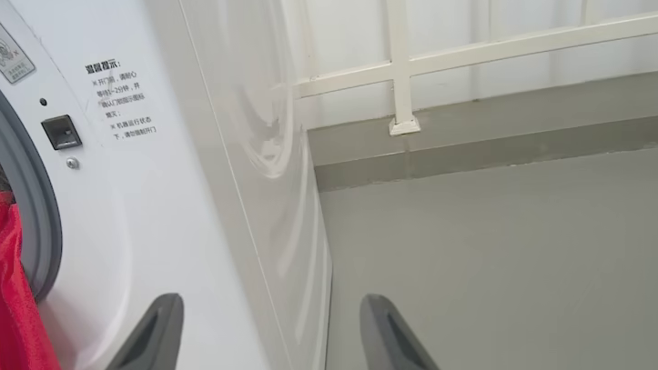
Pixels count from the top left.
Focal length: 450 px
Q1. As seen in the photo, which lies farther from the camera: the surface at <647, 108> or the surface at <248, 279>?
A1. the surface at <647, 108>

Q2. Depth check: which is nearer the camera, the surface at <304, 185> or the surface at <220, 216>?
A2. the surface at <220, 216>

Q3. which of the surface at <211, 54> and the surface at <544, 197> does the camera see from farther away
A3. the surface at <544, 197>

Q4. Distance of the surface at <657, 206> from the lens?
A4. 83.3 cm

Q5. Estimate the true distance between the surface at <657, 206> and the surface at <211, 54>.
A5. 83.7 cm

